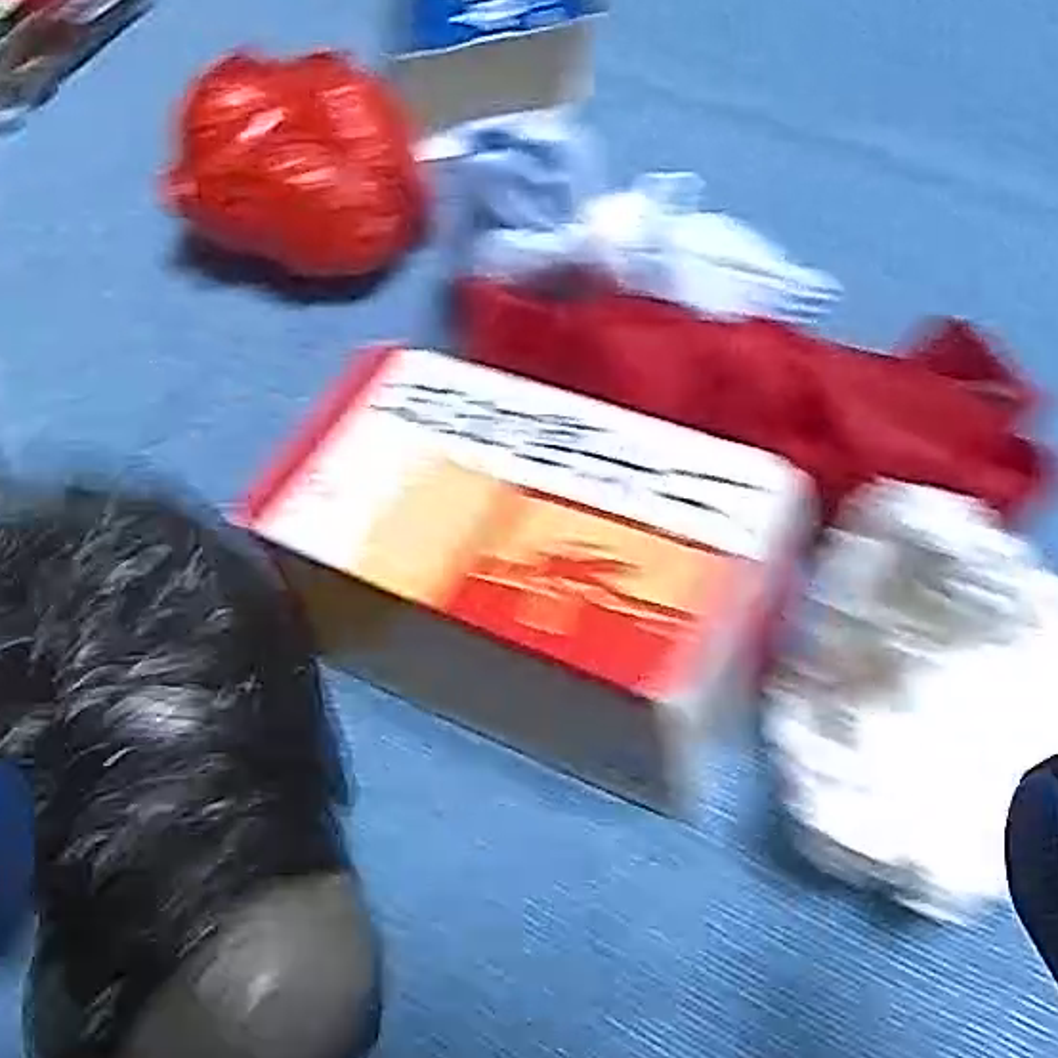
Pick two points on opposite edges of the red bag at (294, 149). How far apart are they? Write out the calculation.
Physical span ≈ 6.2 cm
Edges: (294, 56), (294, 291)
Span in pixels = 291 - 56 = 235 px
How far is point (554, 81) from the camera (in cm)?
32.0
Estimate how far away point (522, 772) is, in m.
0.203
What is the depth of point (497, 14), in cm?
31.2
